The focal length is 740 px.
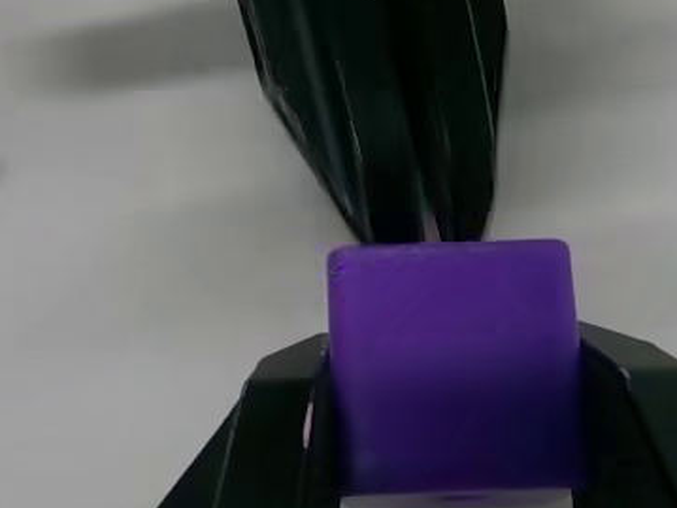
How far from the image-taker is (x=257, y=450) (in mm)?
67

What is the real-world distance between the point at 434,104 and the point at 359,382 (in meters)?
0.038

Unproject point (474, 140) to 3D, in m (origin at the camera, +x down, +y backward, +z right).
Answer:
(-0.015, -0.097, 0.018)

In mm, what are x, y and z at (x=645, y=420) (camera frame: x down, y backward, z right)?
(15, -65, 28)

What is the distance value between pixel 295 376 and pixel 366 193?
0.092 feet

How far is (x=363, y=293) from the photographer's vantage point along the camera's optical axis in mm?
82

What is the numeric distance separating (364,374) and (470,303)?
0.014 metres

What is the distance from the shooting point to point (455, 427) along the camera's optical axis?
0.076 m

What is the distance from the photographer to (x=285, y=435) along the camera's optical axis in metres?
0.069

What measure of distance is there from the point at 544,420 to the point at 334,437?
0.073ft

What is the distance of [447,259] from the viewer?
0.082 meters

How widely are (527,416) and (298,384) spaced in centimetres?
2.4

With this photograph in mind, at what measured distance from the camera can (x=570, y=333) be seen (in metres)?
0.079

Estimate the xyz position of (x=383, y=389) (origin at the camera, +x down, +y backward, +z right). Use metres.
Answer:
(0.014, -0.078, 0.005)

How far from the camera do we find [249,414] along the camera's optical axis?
7.2 centimetres

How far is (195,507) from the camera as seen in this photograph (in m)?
0.064

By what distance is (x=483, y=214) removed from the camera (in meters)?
0.099
